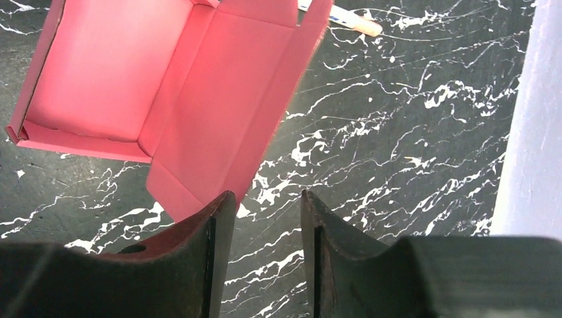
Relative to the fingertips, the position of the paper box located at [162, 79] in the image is higher.
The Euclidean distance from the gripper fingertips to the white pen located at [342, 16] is 19.5 centimetres.
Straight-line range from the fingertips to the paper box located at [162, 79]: 13.3 centimetres.
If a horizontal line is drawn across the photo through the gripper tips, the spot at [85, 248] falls below it.
